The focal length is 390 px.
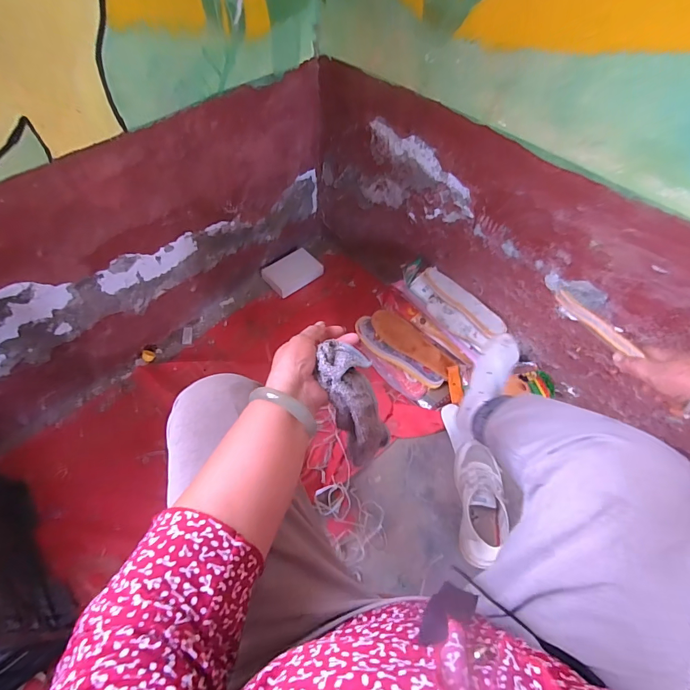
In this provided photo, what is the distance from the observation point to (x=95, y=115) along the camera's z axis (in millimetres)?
620

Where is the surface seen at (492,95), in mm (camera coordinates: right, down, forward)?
(253, -427, 671)

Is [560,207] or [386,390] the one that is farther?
[386,390]

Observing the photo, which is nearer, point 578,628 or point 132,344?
point 578,628

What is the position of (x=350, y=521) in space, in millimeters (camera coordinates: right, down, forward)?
(10, 365, 808)

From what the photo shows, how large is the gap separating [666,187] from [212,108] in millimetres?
784

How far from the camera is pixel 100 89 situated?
0.604 meters

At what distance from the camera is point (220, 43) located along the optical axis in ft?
2.282

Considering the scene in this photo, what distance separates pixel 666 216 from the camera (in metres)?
0.600

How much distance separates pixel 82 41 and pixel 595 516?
87.6 cm

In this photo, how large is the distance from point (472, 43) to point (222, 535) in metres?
0.791

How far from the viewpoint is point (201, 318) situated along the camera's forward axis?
107.3cm

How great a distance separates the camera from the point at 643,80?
51.4 centimetres

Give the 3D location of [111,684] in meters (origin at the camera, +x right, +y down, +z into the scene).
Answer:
(-0.122, 0.178, 0.206)

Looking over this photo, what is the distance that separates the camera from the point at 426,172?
850 millimetres

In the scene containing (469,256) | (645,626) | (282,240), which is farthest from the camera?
(282,240)

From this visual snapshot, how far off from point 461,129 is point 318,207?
0.528 m

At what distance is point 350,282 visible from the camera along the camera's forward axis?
1.173 m

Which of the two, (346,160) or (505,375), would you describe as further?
(346,160)

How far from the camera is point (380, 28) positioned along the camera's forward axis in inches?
28.80

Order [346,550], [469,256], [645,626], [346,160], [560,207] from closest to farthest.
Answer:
[645,626] → [560,207] → [346,550] → [469,256] → [346,160]

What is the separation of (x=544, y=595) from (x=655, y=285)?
1.858 ft

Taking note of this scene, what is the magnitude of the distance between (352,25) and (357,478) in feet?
3.007
